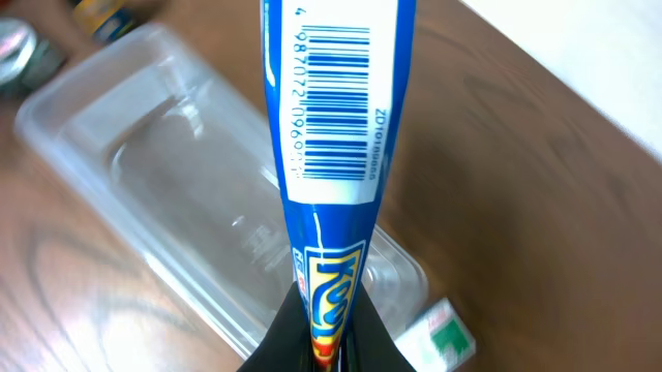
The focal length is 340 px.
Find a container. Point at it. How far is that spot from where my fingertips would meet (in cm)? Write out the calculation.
Where the fingertips would meet: pixel (327, 307), depth ≈ 9.5 cm
Container: pixel (148, 133), depth ≈ 35.6 cm
Forward = object depth - fingertip depth = 35.6 - 9.5 = 26.1 cm
Right of the fingertips ≈ -19.1 cm
Down from the fingertips ≈ -8.9 cm
Total distance = √(forward² + right² + down²) = √(26.1² + (-19.1)² + (-8.9)²) = 33.5 cm
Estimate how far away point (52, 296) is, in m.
0.30
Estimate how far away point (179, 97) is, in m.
0.37
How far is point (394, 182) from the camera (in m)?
0.38
